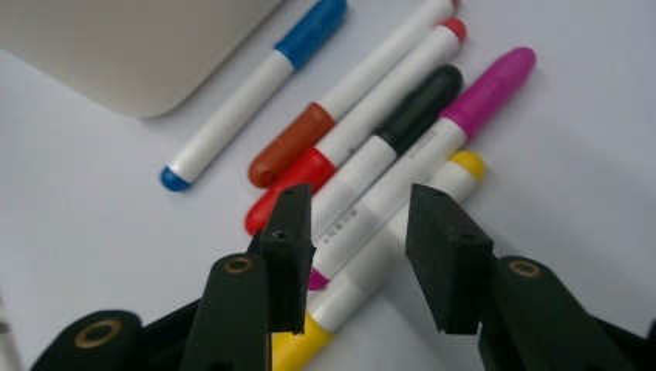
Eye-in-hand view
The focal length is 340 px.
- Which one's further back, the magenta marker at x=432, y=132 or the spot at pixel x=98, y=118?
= spot at pixel x=98, y=118
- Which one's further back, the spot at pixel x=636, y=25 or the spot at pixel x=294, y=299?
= spot at pixel x=636, y=25
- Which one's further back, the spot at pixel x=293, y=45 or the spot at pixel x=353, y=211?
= spot at pixel x=293, y=45
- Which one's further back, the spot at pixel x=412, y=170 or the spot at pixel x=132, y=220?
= spot at pixel x=132, y=220
